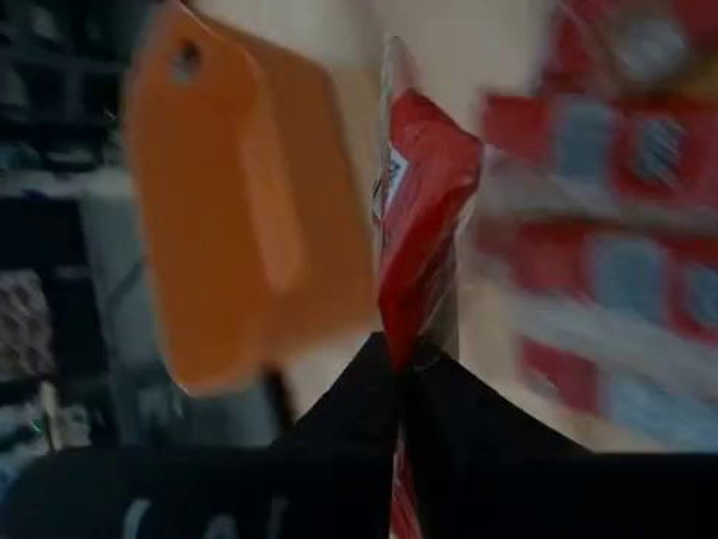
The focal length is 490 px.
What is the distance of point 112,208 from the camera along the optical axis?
3895 millimetres

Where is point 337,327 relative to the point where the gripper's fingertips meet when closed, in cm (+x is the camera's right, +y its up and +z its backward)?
(-2.5, -1.9, -21.6)

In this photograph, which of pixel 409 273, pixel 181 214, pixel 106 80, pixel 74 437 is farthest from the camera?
pixel 106 80

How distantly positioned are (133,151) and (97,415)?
8.495 feet

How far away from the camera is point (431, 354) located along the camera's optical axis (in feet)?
0.303

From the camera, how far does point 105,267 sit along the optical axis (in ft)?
11.790

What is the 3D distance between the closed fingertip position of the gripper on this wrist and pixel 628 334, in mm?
150

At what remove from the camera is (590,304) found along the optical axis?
0.740ft

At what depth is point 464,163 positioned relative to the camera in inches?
3.42

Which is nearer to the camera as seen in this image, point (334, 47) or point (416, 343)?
point (416, 343)

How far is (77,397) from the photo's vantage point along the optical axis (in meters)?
2.564

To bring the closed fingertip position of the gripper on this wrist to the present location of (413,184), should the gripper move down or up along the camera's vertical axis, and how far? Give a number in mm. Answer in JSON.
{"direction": "up", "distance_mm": 36}

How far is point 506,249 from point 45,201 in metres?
4.238

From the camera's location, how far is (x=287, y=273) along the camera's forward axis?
46.0 centimetres

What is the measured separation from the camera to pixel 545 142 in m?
0.229

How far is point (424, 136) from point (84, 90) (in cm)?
399.9

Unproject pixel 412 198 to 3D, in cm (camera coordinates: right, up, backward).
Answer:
(1.0, 1.3, -9.2)

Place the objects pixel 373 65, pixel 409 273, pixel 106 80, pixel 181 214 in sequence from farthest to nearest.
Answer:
pixel 106 80
pixel 181 214
pixel 373 65
pixel 409 273

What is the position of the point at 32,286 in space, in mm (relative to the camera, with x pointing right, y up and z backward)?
(-2209, -117, -3249)

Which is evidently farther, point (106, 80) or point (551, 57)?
point (106, 80)

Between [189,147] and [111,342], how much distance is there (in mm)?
3324

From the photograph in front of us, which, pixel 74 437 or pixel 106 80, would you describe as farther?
pixel 106 80

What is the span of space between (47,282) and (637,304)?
387.7 cm

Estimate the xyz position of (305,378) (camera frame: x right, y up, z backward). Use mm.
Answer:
(-51, -105, -467)

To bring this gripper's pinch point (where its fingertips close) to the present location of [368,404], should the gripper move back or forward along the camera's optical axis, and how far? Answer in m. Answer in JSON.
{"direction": "back", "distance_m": 0.039}

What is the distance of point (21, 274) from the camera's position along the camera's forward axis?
10.727 feet

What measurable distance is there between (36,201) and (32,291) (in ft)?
2.631
